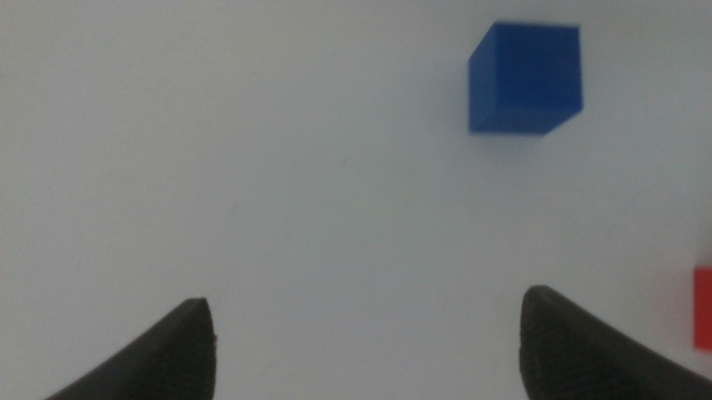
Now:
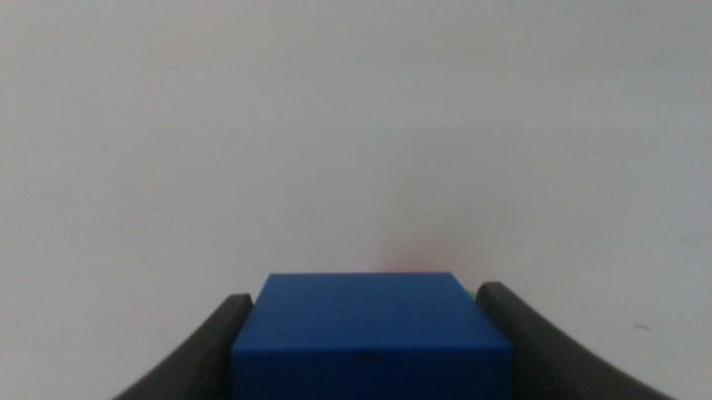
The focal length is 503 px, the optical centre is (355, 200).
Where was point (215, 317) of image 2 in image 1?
on the gripper
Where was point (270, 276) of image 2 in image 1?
moved
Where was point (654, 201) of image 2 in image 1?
out of view
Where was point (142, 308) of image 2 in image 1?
[459, 270]
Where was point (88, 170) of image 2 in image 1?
[415, 135]
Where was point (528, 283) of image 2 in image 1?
out of view
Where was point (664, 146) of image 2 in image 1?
out of view
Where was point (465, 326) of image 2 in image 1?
on the gripper
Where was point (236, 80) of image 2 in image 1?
hidden
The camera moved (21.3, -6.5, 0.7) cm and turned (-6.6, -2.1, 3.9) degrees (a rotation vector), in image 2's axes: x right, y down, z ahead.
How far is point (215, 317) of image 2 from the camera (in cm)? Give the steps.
Same point in image 1: it moves with the camera, so can't triangulate
Depth ≈ 10.2 cm
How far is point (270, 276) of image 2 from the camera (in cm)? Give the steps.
Same point in image 1: it moved, so can't triangulate
Depth ≈ 15.5 cm
